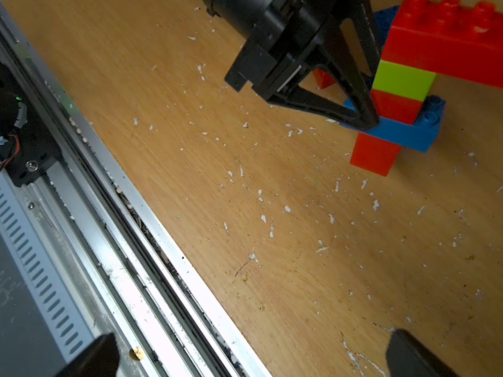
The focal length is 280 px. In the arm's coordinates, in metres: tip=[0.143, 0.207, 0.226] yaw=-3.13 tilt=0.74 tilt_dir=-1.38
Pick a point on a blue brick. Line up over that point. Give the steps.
Blue brick: pixel (415, 135)
Where the gripper would land: (277, 292)
Error right in the image ≈ 0.107 m
Error up in the image ≈ 0.113 m
Image right, in the arm's axes = (cos(yaw), sin(yaw)) = (cos(-3.13), sin(-3.13)) = (-1.000, -0.012)
Image up, in the arm's axes = (-sin(yaw), cos(yaw)) = (0.012, -1.000)
Move = error right × image right + error up × image up = 0.107 × (-1.000, -0.012) + 0.113 × (0.012, -1.000) = (-0.106, -0.114) m
New position = tip + move = (0.143, 0.207) + (-0.106, -0.114) = (0.037, 0.093) m
Length of the move = √((-0.106)² + (-0.114)²) = 0.156 m
Already lined up (within 0.02 m)? 0.156 ≥ 0.02, so no
